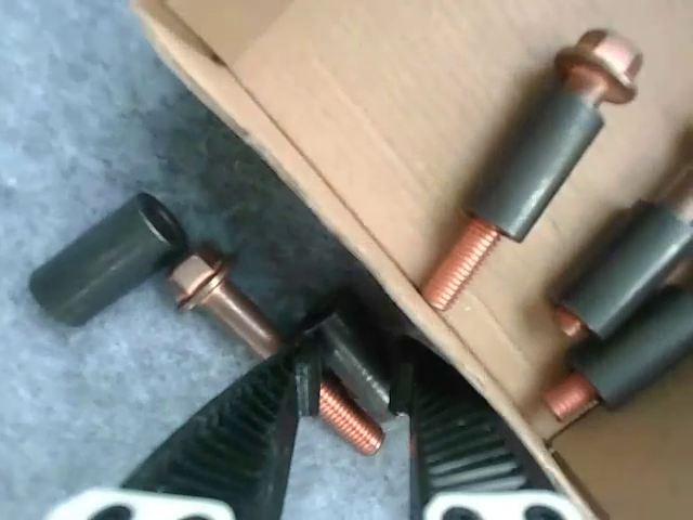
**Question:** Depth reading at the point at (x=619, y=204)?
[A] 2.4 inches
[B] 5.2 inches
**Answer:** B

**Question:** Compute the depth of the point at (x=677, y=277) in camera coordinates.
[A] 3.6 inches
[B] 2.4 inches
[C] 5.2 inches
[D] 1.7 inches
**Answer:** C

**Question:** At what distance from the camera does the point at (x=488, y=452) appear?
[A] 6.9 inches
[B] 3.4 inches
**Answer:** B

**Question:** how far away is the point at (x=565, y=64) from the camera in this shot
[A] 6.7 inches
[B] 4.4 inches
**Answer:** B

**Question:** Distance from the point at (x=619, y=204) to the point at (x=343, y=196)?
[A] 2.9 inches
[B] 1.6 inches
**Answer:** A

